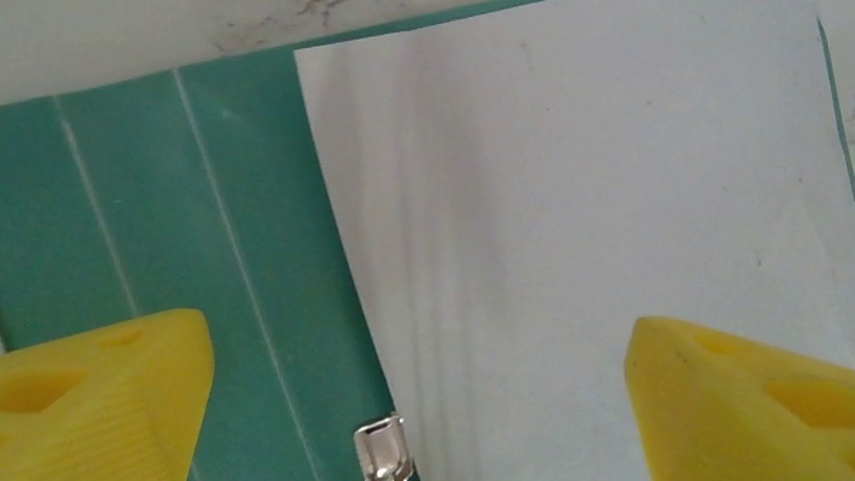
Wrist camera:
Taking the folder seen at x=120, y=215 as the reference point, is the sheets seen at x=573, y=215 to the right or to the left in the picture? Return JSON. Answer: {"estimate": "right"}
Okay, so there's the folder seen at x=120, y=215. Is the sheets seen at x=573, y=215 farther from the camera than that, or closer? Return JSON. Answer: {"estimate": "farther"}
